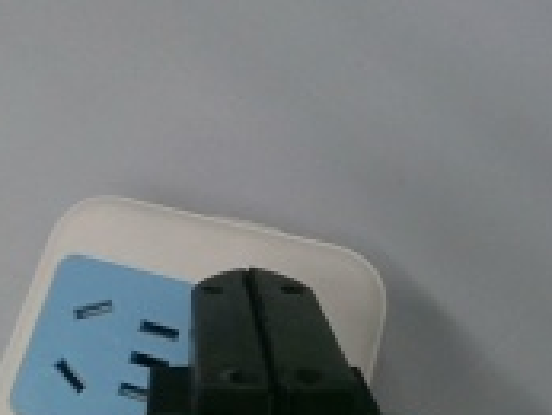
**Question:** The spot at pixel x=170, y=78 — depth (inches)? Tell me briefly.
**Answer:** In camera coordinates, the spot at pixel x=170, y=78 has a depth of 7.4 in.

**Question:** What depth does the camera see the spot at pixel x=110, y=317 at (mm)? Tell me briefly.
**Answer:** In this image, the depth of the spot at pixel x=110, y=317 is roughly 132 mm.

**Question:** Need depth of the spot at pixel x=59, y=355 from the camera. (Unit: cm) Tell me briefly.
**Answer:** Looking through the camera, the spot at pixel x=59, y=355 is about 12.9 cm away.

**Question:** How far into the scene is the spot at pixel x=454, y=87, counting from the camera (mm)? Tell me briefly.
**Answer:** The spot at pixel x=454, y=87 is at a depth of 181 mm.

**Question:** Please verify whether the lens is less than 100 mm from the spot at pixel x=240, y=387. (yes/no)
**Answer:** Yes.

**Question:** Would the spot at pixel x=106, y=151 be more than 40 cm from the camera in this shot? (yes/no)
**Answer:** No.

